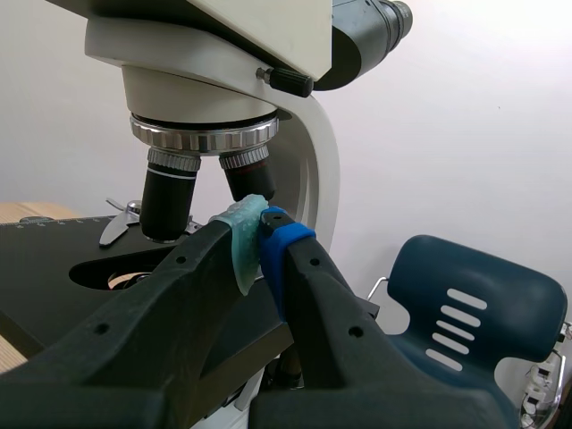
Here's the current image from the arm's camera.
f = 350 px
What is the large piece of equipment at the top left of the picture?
A microscope
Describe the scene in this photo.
A gripper with two dark fingers, one tipped in pale green and the other in blue, reaches towards a microscope with a black stage. Behind it to the right is an empty chair with slots in its backrest, in front of a plain pale wall.
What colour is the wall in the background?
White
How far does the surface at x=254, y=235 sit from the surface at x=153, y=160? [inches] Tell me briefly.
Approximately 2.5 in.
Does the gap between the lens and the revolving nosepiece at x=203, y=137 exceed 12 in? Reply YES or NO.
NO
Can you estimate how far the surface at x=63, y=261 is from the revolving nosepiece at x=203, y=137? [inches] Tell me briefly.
Around 3.2 in, point to point.
